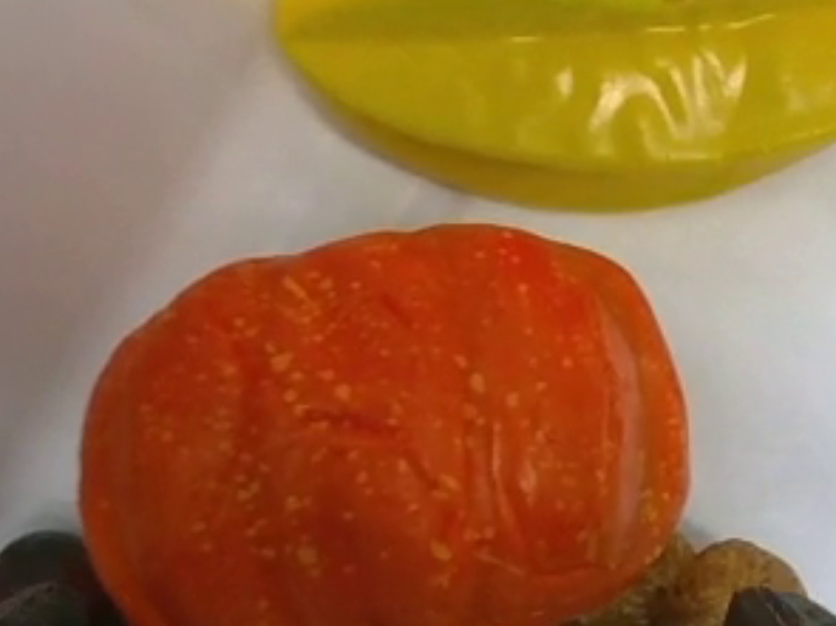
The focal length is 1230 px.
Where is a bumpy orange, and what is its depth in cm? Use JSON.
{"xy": [389, 448], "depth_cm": 13.3}
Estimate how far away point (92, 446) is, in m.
0.147
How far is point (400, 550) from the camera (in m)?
0.134
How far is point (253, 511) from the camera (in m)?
0.135
